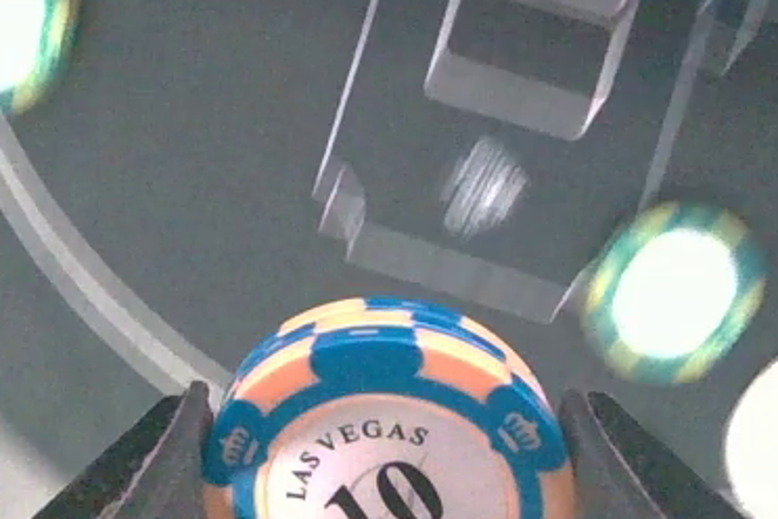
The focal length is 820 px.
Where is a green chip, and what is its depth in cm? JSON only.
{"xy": [674, 289], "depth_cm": 20.7}
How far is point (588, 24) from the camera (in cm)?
21.8
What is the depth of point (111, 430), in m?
0.227
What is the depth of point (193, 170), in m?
0.225
